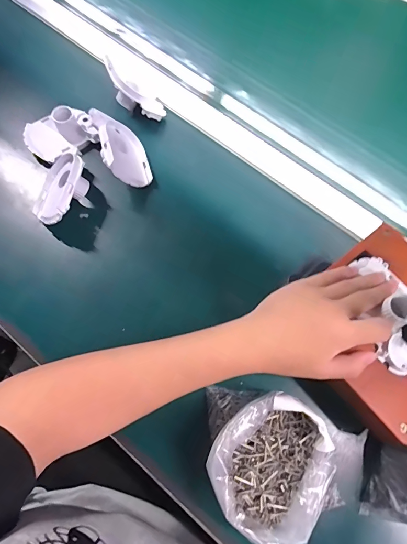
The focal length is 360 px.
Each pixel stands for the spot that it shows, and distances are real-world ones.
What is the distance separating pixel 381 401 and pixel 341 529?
0.485ft

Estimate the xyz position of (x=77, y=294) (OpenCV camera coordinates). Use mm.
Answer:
(-145, 26, 415)

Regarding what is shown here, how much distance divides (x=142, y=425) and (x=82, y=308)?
14.7 centimetres

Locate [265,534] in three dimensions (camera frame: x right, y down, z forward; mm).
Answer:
(50, 212, 291)

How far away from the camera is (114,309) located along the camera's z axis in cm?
40.6

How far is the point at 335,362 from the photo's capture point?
0.996 ft

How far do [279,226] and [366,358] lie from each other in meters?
0.189

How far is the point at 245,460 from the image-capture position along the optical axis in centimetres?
31.7

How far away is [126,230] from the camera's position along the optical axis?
437 millimetres

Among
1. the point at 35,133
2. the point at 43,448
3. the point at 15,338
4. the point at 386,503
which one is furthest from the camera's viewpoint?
the point at 35,133

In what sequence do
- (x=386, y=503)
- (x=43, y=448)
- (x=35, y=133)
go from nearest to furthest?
(x=43, y=448)
(x=386, y=503)
(x=35, y=133)

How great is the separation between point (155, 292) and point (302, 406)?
0.199 m

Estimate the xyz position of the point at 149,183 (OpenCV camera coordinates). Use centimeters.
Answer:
(-6.8, -11.2, 45.3)

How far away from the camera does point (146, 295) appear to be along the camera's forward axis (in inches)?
16.23

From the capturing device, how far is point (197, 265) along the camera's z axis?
428mm

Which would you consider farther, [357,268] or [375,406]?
[357,268]

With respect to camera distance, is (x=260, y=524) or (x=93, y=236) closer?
(x=260, y=524)

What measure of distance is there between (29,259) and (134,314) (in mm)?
143

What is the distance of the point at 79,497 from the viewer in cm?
42.5

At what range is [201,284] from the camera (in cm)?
42.7

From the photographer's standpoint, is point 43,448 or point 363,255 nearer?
point 43,448

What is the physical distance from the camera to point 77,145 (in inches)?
18.18

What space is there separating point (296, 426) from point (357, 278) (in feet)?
0.487
